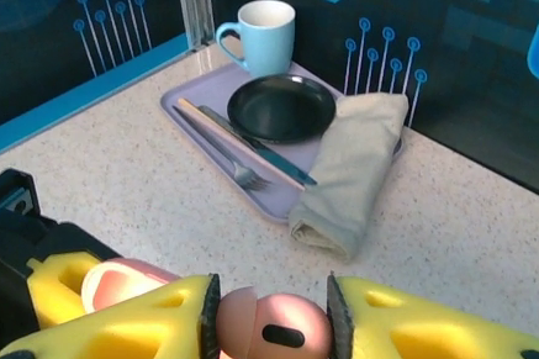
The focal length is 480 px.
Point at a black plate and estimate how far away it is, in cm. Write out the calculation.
Position in the image: (280, 109)
Opposite edges: (227, 109), (334, 109)
Apparent size = 334 − 227 = 107 px
Real size ≈ 14.8 cm
Distance from the camera = focal length × real size / apparent size = 480 × 14.8 / 107 = 66.4 cm
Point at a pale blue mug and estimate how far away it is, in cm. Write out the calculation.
Position in the image: (263, 28)
Opposite edges: (255, 0), (255, 77)
Apparent size = 77 − 0 = 77 px
Real size ≈ 11.5 cm
Distance from the camera = focal length × real size / apparent size = 480 × 11.5 / 77 = 71.7 cm
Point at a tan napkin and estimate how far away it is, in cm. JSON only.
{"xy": [329, 217], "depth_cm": 51.7}
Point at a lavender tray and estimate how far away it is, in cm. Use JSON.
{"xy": [211, 90], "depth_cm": 73.4}
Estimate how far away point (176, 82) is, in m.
0.763
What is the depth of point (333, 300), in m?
0.084
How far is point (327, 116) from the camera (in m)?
0.659
